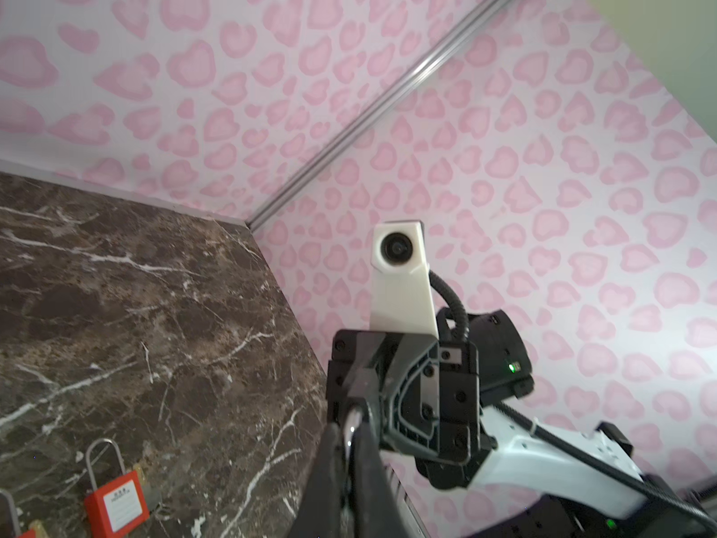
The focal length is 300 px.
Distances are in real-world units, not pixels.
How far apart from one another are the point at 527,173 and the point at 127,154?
0.81 metres

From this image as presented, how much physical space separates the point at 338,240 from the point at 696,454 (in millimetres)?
861

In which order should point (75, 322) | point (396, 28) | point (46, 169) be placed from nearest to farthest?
point (75, 322), point (46, 169), point (396, 28)

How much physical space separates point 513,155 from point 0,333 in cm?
89.3

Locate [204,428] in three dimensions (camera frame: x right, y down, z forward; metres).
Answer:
(-0.215, 0.207, 0.408)

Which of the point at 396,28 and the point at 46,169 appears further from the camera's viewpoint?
the point at 396,28

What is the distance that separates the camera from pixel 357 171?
32.36 inches

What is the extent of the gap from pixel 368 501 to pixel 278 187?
848 mm

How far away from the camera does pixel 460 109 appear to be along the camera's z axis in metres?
0.75

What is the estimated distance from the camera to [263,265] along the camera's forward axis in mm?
790

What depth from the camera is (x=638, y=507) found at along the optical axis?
0.993 ft

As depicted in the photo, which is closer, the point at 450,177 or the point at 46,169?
the point at 46,169

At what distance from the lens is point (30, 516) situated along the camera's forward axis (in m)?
0.24

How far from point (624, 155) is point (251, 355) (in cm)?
85.8

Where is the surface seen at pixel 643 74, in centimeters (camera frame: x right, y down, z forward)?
(58.6, -37.5, 64.9)

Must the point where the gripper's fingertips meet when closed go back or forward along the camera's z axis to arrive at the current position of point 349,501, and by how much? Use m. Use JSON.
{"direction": "back", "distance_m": 0.023}

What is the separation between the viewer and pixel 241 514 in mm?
389

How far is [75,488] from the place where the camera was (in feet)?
0.89

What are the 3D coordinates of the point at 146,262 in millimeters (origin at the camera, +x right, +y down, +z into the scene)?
(-347, -10, 475)

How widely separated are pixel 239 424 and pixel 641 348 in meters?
0.80

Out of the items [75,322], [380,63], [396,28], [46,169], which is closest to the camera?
[75,322]

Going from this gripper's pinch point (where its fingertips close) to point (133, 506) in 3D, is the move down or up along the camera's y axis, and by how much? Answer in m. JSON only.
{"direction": "down", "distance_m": 0.167}

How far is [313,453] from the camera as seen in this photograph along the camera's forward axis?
1.869ft

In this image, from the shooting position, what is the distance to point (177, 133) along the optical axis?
51.6cm

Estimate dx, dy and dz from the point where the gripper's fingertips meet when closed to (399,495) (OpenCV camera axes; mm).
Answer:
(103, 467, 648)

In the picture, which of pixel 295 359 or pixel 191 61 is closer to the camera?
pixel 191 61

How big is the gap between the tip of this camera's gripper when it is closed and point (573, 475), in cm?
33.2
